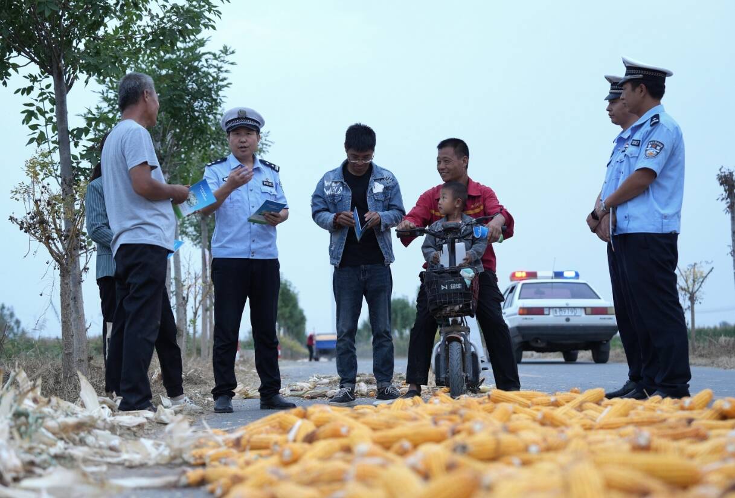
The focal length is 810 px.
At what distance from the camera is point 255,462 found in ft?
11.7

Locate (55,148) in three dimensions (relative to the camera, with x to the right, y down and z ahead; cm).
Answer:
(-344, -111, 892)

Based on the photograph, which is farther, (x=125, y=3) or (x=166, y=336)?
(x=125, y=3)

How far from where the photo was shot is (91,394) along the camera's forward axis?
5176 mm

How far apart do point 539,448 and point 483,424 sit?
1.28ft

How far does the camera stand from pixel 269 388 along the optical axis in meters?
6.89

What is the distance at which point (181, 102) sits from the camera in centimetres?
1316

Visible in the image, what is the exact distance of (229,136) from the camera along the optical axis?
710 centimetres

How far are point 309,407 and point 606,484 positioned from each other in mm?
2140

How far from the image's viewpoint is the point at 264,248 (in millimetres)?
6828

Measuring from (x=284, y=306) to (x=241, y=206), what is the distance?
50.6 metres

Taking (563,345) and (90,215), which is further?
(563,345)

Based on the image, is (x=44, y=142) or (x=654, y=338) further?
(x=44, y=142)

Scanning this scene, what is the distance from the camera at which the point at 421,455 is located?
3.03 meters

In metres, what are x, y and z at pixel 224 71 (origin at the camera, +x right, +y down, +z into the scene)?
(-2.42, -3.00, 13.68)

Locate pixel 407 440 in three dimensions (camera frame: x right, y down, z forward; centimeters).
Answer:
(18, 83, 352)

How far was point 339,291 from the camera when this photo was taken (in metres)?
7.38

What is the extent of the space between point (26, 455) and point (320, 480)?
1.47m

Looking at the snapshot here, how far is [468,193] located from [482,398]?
2.49 metres

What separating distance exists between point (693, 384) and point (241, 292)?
5.99 m

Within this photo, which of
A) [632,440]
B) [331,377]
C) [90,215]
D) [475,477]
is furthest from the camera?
[331,377]

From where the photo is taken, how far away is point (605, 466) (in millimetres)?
2729

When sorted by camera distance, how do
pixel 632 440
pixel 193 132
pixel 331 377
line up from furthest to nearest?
pixel 193 132 > pixel 331 377 > pixel 632 440
